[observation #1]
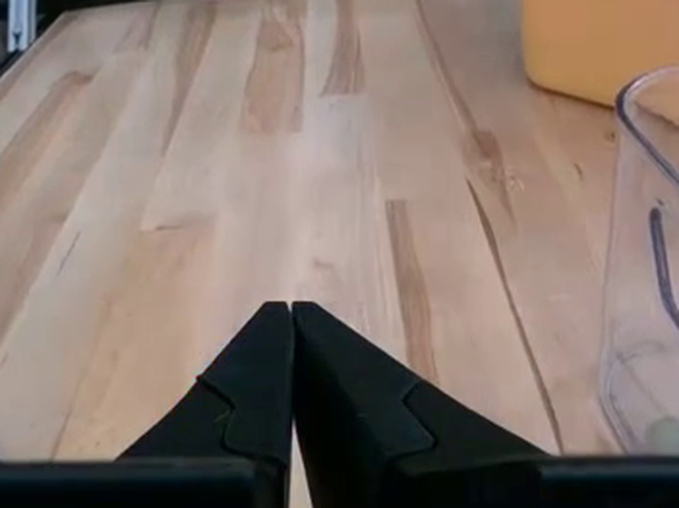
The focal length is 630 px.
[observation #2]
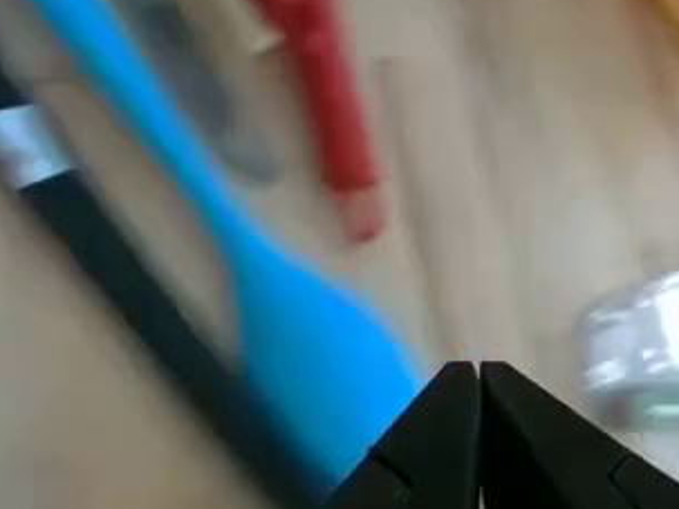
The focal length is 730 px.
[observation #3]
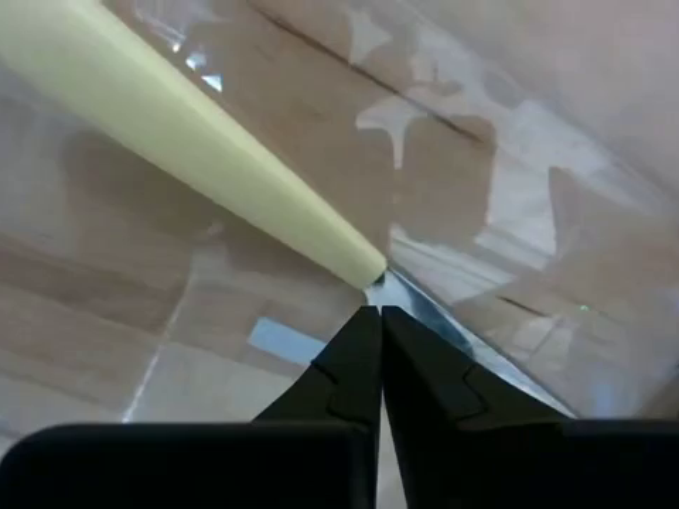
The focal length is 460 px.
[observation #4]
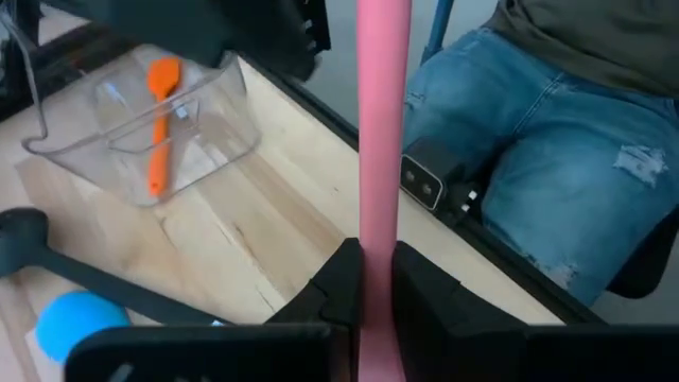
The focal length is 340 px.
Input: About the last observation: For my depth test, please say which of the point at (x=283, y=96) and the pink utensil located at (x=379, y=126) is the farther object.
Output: the point at (x=283, y=96)
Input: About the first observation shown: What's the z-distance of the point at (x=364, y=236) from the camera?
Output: approx. 31.2 cm
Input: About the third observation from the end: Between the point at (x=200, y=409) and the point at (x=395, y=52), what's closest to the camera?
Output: the point at (x=200, y=409)
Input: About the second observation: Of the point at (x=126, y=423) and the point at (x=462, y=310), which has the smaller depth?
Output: the point at (x=126, y=423)
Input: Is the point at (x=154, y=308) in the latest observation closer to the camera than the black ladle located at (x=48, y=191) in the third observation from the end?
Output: nope
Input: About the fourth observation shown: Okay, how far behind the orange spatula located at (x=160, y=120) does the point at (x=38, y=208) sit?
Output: approx. 8.4 cm
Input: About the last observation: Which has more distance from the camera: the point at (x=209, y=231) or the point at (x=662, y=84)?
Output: the point at (x=662, y=84)
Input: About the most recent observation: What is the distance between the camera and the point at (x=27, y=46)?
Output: approx. 35.4 cm
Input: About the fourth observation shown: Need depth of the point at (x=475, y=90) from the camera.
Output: approx. 55.8 cm
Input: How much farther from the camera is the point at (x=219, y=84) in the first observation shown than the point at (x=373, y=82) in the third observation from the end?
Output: 17.3 cm
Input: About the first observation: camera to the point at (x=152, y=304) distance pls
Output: approx. 28.3 cm
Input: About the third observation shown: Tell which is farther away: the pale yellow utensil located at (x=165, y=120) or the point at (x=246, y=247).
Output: the point at (x=246, y=247)
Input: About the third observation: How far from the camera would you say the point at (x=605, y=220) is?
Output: approx. 12.9 cm
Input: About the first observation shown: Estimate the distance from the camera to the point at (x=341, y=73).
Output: approx. 45.7 cm
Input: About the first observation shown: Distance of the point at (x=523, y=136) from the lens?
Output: approx. 37.4 cm
